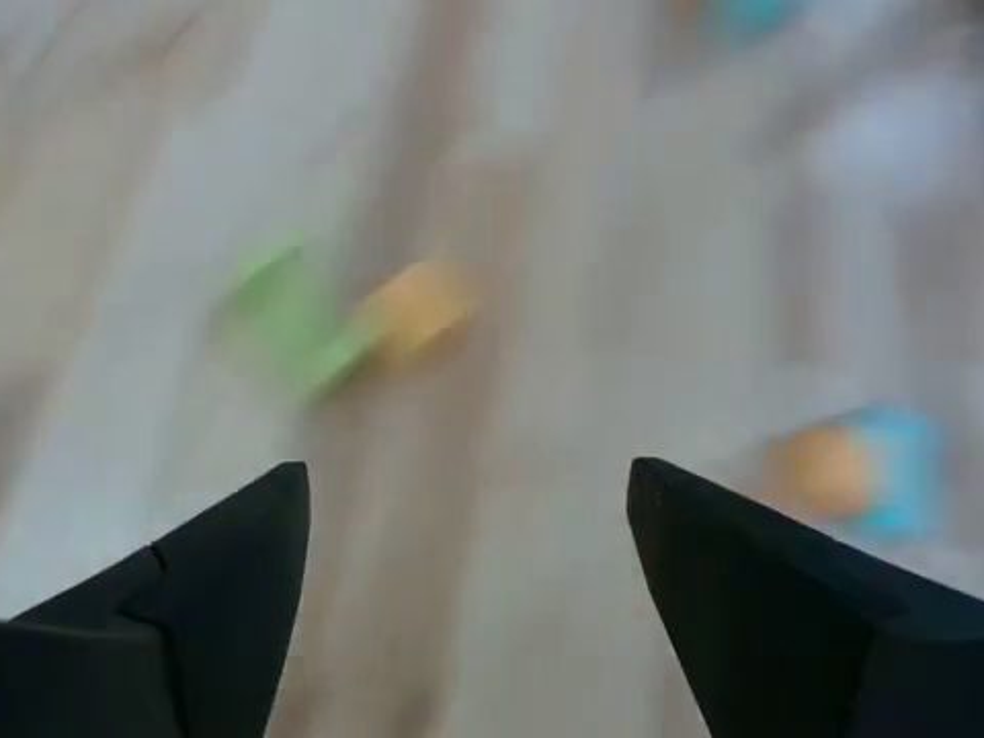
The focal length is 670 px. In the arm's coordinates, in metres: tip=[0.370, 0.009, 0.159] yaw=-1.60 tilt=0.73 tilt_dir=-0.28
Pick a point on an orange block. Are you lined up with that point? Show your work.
Orange block: pixel (417, 308)
Going straight down, the gripper lands at: (343, 568)
Gap right in the picture ~ 0.022 m
Gap up in the picture ~ 0.098 m
Picture right, in the arm's axes = (cos(yaw), sin(yaw)) = (cos(-1.60), sin(-1.60)) = (-0.029, -1.000)
Picture up, in the arm's axes = (-sin(yaw), cos(yaw)) = (1.000, -0.029)
Move = gap right * picture right + gap up * picture up = 0.022 * (-0.029, -1.000) + 0.098 * (1.000, -0.029) = (0.097, -0.025) m
Target = tip + move = (0.370, 0.009) + (0.097, -0.025) = (0.467, -0.016) m
Length of the move = sqrt(0.097**2 + (-0.025)**2) = 0.100 m
Lined up (within 0.02 m)? 0.100 >= 0.02, so no
